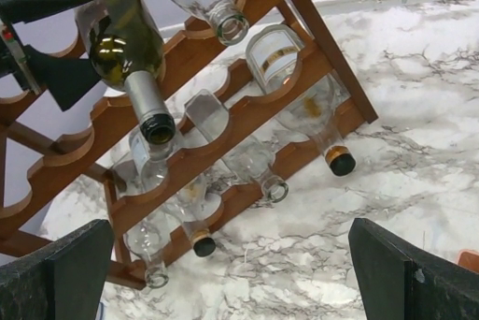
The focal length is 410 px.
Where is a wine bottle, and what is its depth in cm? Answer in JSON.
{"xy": [121, 38], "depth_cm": 37.3}
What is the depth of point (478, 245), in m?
0.399
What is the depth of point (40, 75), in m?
0.433
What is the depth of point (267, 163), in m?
0.527
